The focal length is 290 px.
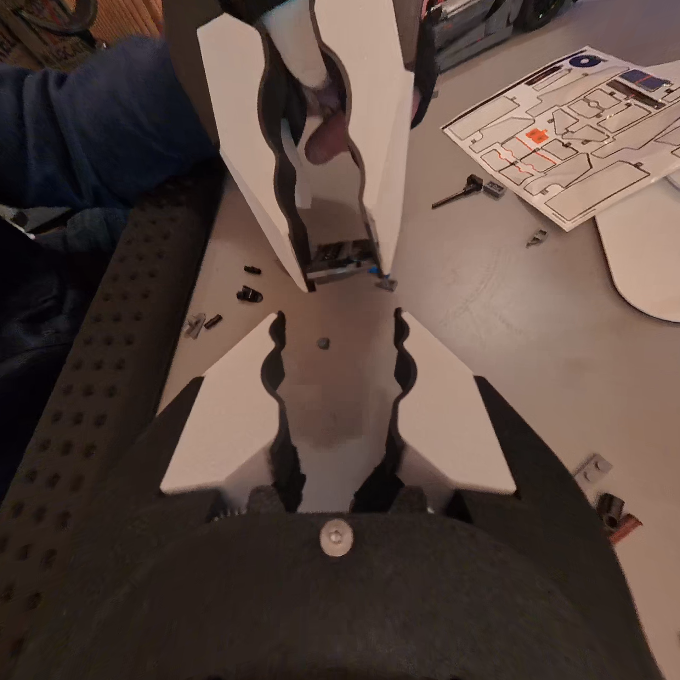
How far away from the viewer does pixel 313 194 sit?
28.1 cm

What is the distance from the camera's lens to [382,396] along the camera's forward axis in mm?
192

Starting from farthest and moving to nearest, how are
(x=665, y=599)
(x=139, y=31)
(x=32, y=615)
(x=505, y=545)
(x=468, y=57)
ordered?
(x=139, y=31), (x=468, y=57), (x=32, y=615), (x=665, y=599), (x=505, y=545)

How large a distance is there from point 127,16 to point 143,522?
0.825 meters

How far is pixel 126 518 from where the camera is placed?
5.5cm

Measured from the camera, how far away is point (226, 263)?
275 millimetres

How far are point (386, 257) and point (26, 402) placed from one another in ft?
1.224

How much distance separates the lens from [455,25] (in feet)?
0.879

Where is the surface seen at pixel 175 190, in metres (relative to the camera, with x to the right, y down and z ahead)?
(-0.174, -0.158, 0.302)

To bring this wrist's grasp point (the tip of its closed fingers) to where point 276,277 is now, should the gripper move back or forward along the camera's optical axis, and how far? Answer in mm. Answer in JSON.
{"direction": "forward", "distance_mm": 101}

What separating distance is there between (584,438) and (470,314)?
94mm

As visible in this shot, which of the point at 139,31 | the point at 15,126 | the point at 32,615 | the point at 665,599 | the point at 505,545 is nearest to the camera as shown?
the point at 505,545

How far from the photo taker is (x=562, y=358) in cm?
17.4

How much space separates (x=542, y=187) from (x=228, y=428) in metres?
0.266

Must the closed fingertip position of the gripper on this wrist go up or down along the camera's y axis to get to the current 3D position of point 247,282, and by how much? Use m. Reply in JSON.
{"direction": "up", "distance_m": 0.037}

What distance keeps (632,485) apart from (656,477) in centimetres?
1.2

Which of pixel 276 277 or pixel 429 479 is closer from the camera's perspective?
pixel 429 479

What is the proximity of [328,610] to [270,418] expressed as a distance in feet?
0.140

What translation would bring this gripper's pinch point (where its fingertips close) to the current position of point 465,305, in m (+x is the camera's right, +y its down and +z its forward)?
(0.089, -0.010, 0.049)

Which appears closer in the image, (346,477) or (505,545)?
(505,545)

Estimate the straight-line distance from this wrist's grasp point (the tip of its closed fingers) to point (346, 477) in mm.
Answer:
105

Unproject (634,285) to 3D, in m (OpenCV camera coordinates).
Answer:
(0.182, -0.034, 0.176)

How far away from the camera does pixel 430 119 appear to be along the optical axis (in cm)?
27.9

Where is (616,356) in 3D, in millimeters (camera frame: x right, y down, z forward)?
(162, 10, 168)

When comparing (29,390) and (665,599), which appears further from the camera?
(29,390)

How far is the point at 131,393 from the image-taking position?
222 mm

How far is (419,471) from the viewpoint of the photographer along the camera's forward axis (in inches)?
2.69
